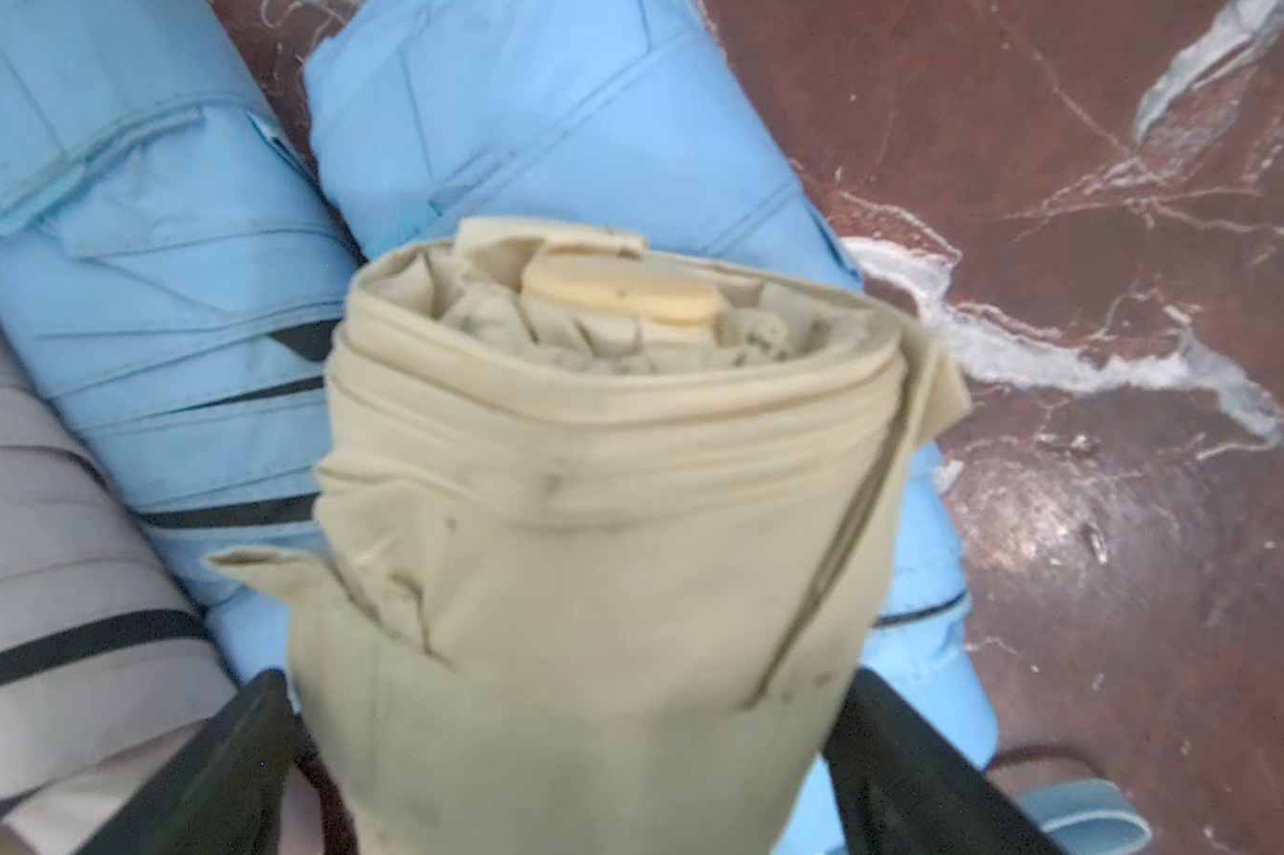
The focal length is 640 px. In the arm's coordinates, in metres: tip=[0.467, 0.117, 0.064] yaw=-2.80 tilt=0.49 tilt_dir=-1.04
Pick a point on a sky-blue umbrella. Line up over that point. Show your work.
Sky-blue umbrella: pixel (94, 172)
Spot straight below the gripper: (566, 700)
Offset right in the image ~ -0.079 m
Offset up in the image ~ 0.076 m
Image right, in the arm's axes = (cos(yaw), sin(yaw)) = (cos(-2.80), sin(-2.80)) = (-0.942, -0.335)
Image up, in the arm's axes = (-sin(yaw), cos(yaw)) = (0.335, -0.942)
Move = offset right * image right + offset up * image up = -0.079 * (-0.942, -0.335) + 0.076 * (0.335, -0.942) = (0.100, -0.045) m
Target = tip + move = (0.467, 0.117) + (0.100, -0.045) = (0.567, 0.072) m
Distance to move = sqrt(0.100**2 + (-0.045)**2) = 0.110 m
Lined up to begin with (within 0.02 m)? 0.110 >= 0.02, so no
